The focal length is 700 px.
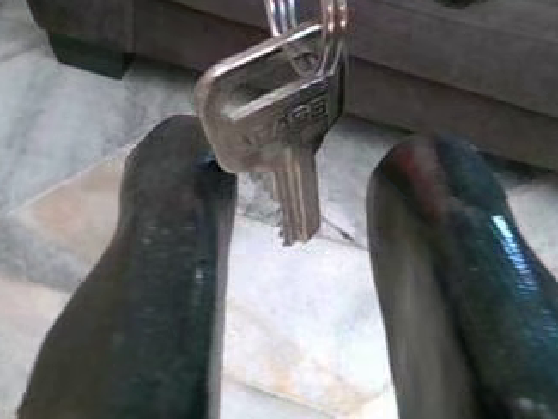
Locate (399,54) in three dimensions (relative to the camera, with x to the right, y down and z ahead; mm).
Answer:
(151, -197, 872)

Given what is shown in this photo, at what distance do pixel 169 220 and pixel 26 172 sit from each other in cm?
94.0

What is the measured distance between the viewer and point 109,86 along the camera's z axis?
3.463 feet

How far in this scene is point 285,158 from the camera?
3.67 inches

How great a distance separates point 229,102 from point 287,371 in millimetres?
793

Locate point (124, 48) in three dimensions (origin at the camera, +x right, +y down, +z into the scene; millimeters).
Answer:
(-229, -234, 989)

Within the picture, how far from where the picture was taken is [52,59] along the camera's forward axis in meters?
1.067

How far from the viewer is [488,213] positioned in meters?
0.080

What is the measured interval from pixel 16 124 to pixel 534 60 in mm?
713

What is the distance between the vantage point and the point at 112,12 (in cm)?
93.5

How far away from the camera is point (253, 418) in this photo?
0.817 metres

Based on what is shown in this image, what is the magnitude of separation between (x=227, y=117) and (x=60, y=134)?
96.3 centimetres

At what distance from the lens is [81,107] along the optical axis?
1025 mm

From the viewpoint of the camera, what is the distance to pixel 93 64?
1045 millimetres

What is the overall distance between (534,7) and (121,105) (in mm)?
598

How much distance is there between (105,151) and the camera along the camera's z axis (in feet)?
3.235

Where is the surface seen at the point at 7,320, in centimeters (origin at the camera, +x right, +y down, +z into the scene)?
(-33.0, 13.4, 83.3)
